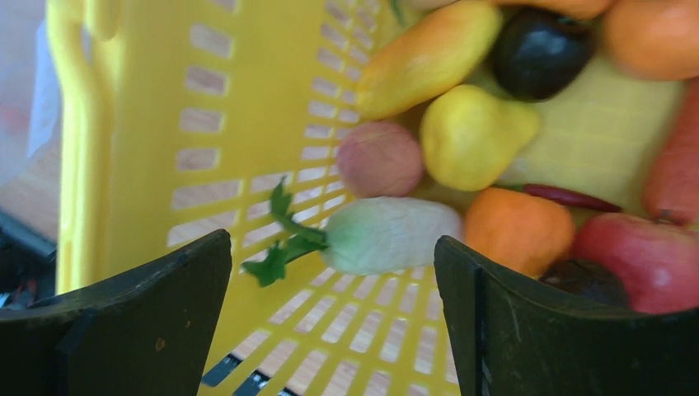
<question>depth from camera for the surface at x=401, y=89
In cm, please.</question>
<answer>About 25.3 cm from the camera.</answer>
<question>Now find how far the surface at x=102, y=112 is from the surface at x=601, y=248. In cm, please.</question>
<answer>Straight line: 26.6 cm.</answer>
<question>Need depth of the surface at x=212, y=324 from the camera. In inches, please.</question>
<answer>I'd estimate 5.1 in.</answer>
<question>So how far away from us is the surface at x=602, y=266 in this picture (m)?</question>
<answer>The depth is 0.212 m.</answer>
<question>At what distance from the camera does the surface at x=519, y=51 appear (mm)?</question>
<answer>Approximately 229 mm.</answer>
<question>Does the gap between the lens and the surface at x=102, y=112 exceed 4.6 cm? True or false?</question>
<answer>true</answer>
